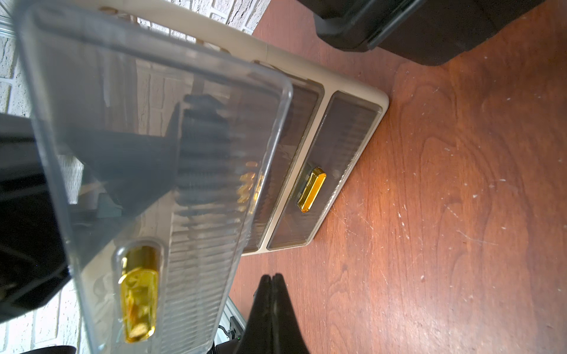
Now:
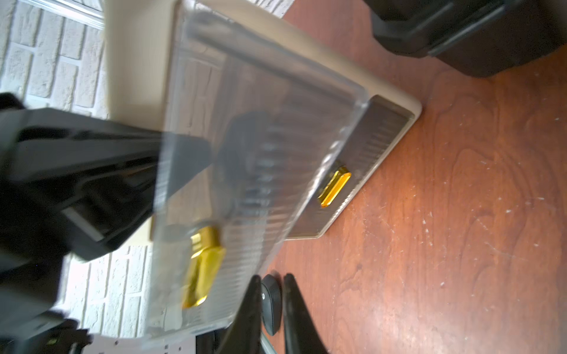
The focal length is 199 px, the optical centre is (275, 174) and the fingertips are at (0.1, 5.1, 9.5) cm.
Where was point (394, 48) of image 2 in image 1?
[337, 44]
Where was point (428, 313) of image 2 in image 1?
[413, 309]
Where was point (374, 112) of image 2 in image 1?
[339, 108]
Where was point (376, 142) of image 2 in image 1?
[351, 139]
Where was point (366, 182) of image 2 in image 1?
[345, 181]
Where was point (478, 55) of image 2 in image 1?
[424, 44]
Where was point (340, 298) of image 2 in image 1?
[330, 302]
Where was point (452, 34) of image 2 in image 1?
[385, 26]
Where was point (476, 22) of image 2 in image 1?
[403, 12]
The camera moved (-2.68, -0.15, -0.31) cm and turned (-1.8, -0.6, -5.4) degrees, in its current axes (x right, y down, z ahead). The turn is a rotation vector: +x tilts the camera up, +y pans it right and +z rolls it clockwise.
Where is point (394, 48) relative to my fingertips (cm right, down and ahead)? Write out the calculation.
In image 1: (337, 44)
Lens distortion: small
With the camera's turn undone = (337, 44) rotated by (1.8, 0.6, 5.4) degrees = (353, 41)
Shift in x = 353 - 394 = -41 px
Pixels from centre = 353 - 275 = 78 px
Depth = (focal length * move right - pixels from centre * move ahead) / shift = (199 * (-2.68) - 78 * (-0.31)) / (-41) = (-533.32 - (-24.18)) / (-41) = -509.14 / (-41) = 12.4 cm
Right of the camera: about 7.4 cm
Down from the camera: about -7.3 cm
Offset = (right, down, depth) - fingertips = (7.4, -7.3, 12.4) - (0.1, 5.1, 9.5) = (7.3, -12.4, 2.9) cm
Between the fingers? no
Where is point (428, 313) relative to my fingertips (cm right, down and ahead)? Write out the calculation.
In image 1: (413, 309)
Lens distortion: small
With the camera's turn undone = (413, 309) rotated by (1.8, 0.6, 5.4) degrees = (400, 313)
Shift in x = 400 - 428 = -28 px
Pixels from centre = 400 - 275 = 125 px
Depth = (focal length * move right - pixels from centre * move ahead) / shift = (199 * (-2.68) - 125 * (-0.31)) / (-28) = (-533.32 - (-38.75)) / (-28) = -494.57 / (-28) = 17.7 cm
Right of the camera: about 13.7 cm
Down from the camera: about 11.6 cm
Offset = (right, down, depth) - fingertips = (13.7, 11.6, 17.7) - (0.1, 5.1, 9.5) = (13.6, 6.5, 8.2) cm
Between the fingers? no
